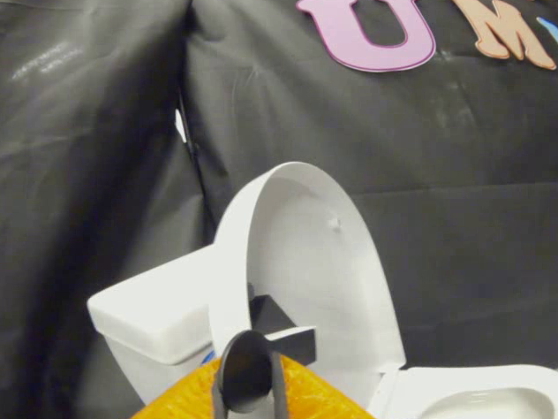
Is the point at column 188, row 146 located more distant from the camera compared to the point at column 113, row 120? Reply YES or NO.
YES

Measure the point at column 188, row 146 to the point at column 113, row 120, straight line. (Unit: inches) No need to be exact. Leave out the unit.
9

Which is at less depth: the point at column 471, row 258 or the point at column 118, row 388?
point at column 118, row 388

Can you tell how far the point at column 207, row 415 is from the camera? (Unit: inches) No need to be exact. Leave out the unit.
3

